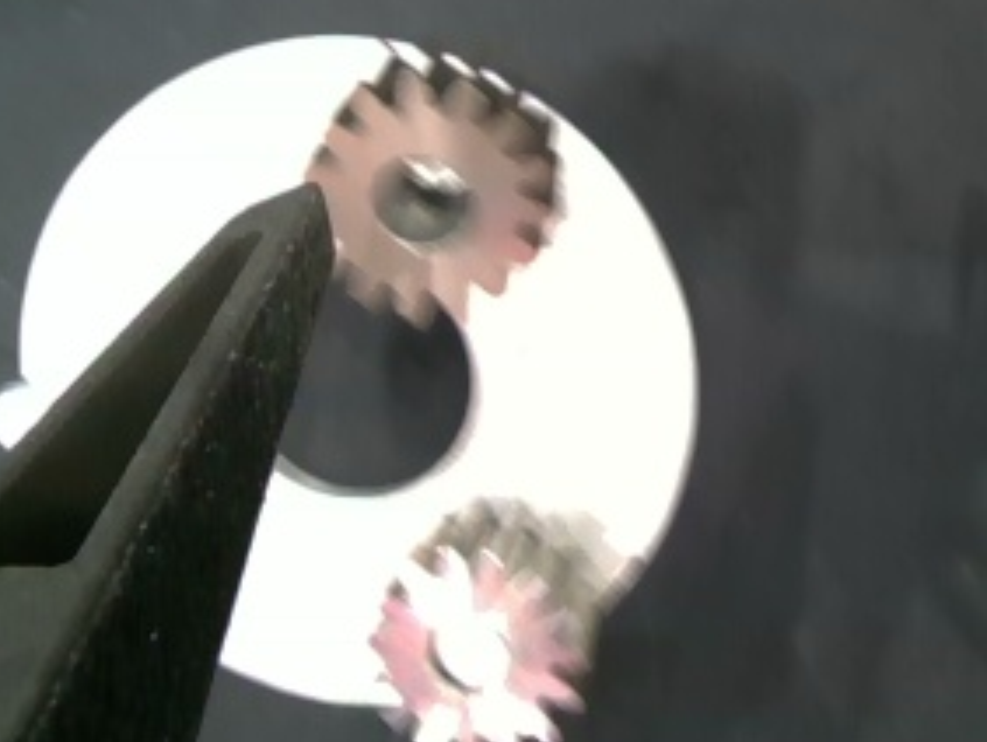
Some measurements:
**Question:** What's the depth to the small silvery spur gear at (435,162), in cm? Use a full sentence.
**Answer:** In camera coordinates, the small silvery spur gear at (435,162) has a depth of 18.5 cm.

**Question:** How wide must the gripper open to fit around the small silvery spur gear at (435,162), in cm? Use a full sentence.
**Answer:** A grasp on the small silvery spur gear at (435,162) requires a jaw opening of about 3.8 cm.

